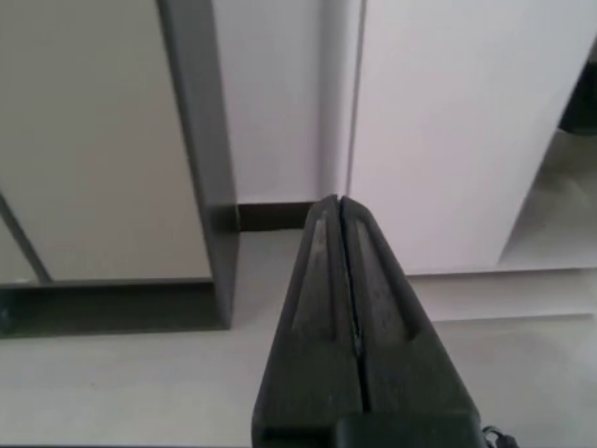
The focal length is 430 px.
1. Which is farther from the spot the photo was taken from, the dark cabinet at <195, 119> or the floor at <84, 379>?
The floor is the farther one.
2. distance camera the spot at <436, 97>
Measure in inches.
About 16.5in.
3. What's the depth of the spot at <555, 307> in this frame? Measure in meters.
0.659m from the camera.
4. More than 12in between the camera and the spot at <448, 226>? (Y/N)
Y
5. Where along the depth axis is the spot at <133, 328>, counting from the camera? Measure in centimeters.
Depth: 64.2cm.
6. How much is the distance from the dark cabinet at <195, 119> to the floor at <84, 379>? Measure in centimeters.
I get 40.9cm.
